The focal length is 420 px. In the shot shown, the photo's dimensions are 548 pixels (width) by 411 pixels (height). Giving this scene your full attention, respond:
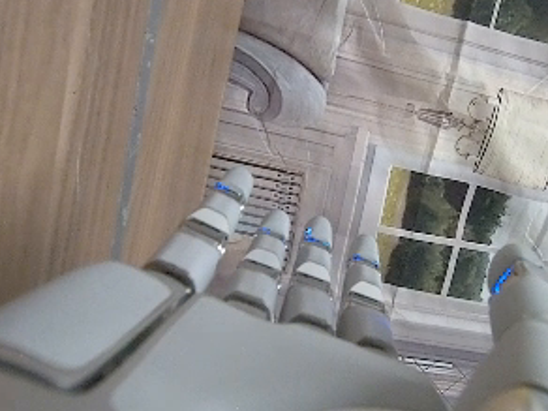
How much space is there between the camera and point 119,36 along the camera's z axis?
0.257 m

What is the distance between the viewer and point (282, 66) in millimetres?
560

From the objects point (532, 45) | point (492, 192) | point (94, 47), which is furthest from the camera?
point (492, 192)

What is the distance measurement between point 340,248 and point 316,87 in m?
0.211

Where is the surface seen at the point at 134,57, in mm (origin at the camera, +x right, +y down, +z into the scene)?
(-83, -84, 281)

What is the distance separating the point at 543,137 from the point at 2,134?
594 millimetres

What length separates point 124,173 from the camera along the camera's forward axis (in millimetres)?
309

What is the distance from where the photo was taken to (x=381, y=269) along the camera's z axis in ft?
1.974

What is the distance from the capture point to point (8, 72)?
18.1 cm

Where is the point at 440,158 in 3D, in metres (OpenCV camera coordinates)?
(0.237, -0.061, 0.565)

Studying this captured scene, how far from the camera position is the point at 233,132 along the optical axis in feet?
1.902

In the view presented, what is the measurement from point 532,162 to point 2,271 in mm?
595

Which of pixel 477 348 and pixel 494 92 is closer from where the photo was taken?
pixel 494 92

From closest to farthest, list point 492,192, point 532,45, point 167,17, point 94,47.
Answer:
1. point 94,47
2. point 167,17
3. point 532,45
4. point 492,192

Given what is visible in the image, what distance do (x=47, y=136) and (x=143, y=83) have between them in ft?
0.341

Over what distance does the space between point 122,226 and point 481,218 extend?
487 millimetres

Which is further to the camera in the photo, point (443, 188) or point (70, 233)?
point (443, 188)

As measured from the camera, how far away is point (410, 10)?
523 millimetres

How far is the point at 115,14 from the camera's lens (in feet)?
0.814

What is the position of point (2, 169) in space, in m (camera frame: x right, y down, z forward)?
(-0.107, -0.013, 0.190)

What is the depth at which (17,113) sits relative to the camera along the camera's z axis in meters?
0.191

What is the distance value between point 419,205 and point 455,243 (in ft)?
0.262

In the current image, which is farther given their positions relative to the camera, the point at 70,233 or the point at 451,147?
the point at 451,147
